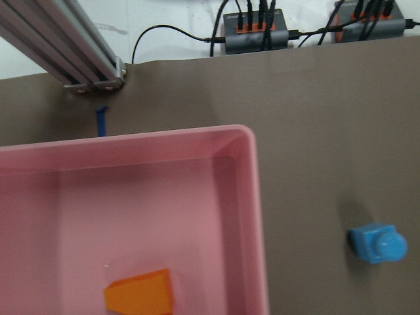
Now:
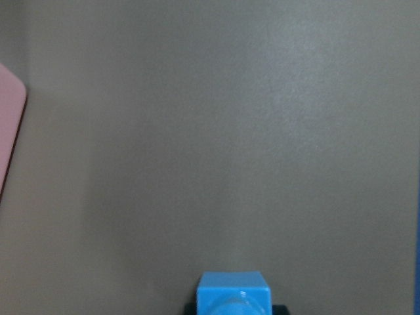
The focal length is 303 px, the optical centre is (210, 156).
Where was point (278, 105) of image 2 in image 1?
[368, 136]
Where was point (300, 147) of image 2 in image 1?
[385, 155]
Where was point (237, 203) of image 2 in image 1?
[362, 190]
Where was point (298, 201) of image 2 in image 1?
[391, 182]
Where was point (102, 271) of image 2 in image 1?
[306, 239]
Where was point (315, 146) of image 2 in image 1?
[392, 153]
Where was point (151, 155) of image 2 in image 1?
[311, 176]
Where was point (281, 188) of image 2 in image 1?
[381, 178]
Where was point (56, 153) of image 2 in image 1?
[261, 187]
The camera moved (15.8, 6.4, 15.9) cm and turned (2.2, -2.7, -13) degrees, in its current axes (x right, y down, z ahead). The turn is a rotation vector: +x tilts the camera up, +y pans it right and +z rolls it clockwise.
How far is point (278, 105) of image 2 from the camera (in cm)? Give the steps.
In image 1: (368, 136)
Lens distortion: small
Corrected for the turn = (368, 136) rotated by (-2.2, 2.7, 13) degrees = (386, 186)
Shift in x = 386 − 278 = 108 px
Pixels from centre = 386 − 210 = 176 px
Depth = (focal length × move right − pixels from centre × move ahead) ÷ shift = (303 × 15.8 − 176 × 15.9) ÷ 108 = (4787.4 − 2798.4) ÷ 108 = 1989 ÷ 108 = 18.4 cm
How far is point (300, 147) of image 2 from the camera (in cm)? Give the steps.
In image 1: (385, 155)
Lens distortion: small
Corrected for the turn = (385, 155) rotated by (-2.2, 2.7, 13) degrees = (399, 209)
Shift in x = 399 − 300 = 99 px
Pixels from centre = 399 − 210 = 189 px
Depth = (focal length × move right − pixels from centre × move ahead) ÷ shift = (303 × 15.8 − 189 × 15.9) ÷ 99 = (4787.4 − 3005.1) ÷ 99 = 1782.3 ÷ 99 = 18.0 cm
